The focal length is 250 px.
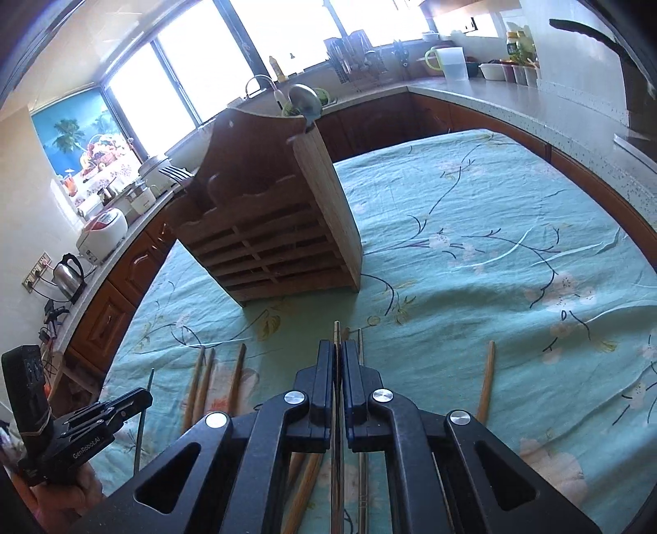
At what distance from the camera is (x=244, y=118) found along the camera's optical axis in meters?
0.17

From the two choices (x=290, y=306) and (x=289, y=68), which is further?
(x=289, y=68)

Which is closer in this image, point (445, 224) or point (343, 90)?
point (445, 224)

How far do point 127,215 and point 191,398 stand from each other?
5.246 feet

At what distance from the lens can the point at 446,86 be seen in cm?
56.4

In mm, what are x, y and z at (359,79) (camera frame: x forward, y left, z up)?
(1060, -146, 1109)

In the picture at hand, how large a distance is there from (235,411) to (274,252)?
130 millimetres

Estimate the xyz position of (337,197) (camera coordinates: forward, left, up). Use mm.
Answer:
(191, -3, 66)

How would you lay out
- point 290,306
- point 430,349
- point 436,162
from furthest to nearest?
point 436,162 > point 290,306 > point 430,349

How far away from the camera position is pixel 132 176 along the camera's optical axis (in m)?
1.43

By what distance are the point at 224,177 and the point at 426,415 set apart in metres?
0.18

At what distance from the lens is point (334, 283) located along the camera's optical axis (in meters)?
0.21

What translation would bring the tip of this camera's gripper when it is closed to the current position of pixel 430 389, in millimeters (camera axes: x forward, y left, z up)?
(4, -57, -27)

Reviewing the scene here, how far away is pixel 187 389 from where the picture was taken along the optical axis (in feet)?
0.67

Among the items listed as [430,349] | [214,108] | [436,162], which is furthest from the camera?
[214,108]

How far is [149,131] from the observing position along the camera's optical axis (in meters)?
1.38

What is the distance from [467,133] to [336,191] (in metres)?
0.34

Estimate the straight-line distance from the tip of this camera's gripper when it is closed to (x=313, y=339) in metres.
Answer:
0.07

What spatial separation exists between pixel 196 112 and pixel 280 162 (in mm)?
1919

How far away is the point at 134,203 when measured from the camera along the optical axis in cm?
110.8

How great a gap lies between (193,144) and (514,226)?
6.506 ft

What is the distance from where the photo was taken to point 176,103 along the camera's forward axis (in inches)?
50.09

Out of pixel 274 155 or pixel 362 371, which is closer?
pixel 362 371

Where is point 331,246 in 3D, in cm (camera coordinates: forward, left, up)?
(17.8, 0.1, 2.5)

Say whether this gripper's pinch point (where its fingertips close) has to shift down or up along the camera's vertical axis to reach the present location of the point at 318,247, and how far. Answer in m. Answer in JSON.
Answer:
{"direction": "up", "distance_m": 0.061}

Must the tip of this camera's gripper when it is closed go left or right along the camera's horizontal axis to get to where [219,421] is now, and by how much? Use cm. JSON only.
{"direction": "left", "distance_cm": 3.3}

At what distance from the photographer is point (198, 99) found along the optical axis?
1.29 meters
